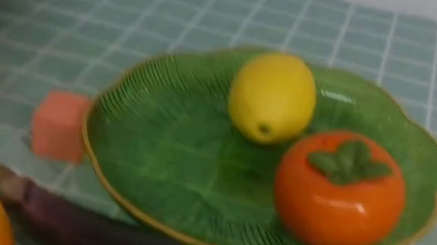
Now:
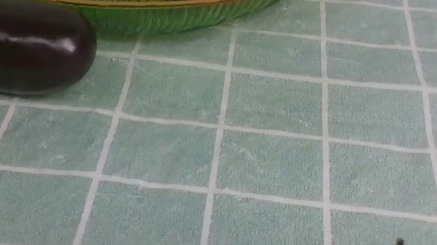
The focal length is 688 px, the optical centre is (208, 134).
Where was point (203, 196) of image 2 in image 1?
out of view
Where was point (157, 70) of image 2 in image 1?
out of view
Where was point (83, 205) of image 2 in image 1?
out of view
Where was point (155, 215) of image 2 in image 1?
out of view
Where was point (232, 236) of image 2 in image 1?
out of view
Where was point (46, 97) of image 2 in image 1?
out of view
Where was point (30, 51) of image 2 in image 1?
out of view
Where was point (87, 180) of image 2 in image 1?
out of view
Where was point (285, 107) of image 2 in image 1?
out of view
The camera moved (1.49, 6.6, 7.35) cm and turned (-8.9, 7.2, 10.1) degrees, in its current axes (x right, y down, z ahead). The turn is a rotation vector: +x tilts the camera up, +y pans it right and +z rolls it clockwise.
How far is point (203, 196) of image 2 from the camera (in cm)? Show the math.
Match in image 1: out of view, so can't triangulate
Depth ≈ 28.0 cm
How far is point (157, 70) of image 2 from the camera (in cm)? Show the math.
Match in image 1: out of view, so can't triangulate
Depth ≈ 34.0 cm
